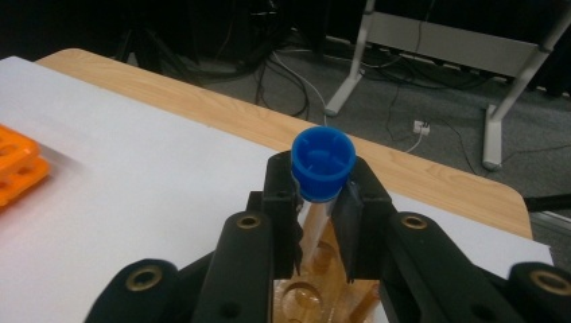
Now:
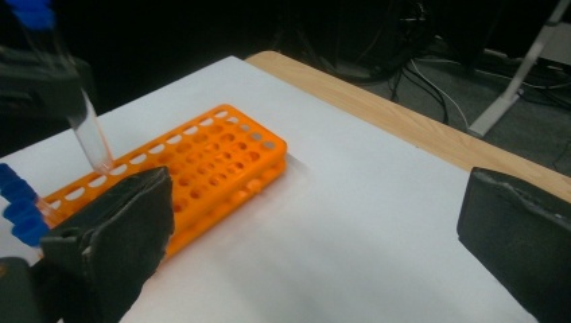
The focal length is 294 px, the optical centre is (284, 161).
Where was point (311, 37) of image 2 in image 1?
[165, 35]
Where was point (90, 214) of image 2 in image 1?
on the gripper
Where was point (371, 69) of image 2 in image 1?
[235, 63]
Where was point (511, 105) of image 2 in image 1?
[356, 84]
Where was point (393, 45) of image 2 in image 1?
[250, 38]
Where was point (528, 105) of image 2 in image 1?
[369, 82]
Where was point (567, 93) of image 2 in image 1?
[395, 70]
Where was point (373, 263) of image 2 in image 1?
[140, 249]
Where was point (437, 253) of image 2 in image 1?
[207, 223]
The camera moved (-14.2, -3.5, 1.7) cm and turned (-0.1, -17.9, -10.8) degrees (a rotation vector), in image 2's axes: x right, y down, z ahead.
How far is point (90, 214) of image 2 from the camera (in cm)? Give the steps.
Match in image 1: it moves with the camera, so can't triangulate
Depth by eye ≈ 5.7 cm
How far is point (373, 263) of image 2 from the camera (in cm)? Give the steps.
Match in image 1: (140, 249)
Lens distortion: small
Corrected for the turn = (140, 249) rotated by (0.1, 17.9, 10.8) degrees = (229, 222)
Disparity in x = 229 - 373 = -144 px
Pixels from centre = 229 - 284 = -55 px
Depth = (focal length × move right - pixels from centre × move ahead) / disparity = (294 × (-14.2) - (-55) × 1.7) / (-144) = (-4174.8 - (-93.5)) / (-144) = -4081.3 / (-144) = 28.3 cm
